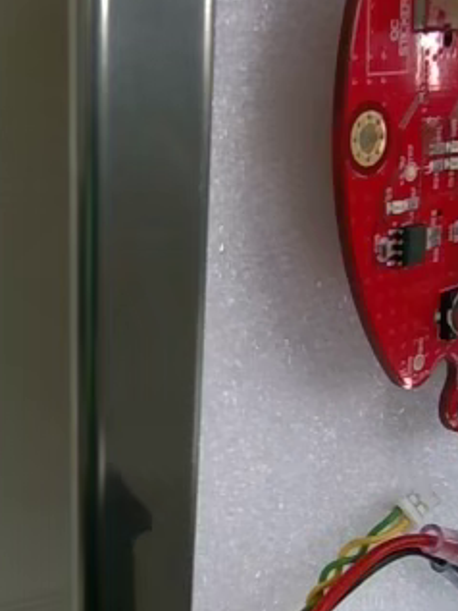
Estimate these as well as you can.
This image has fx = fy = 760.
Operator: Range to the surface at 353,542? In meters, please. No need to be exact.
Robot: about 0.17 m
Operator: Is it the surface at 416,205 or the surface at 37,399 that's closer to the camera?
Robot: the surface at 37,399
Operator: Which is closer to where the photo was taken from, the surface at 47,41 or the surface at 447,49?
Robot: the surface at 47,41
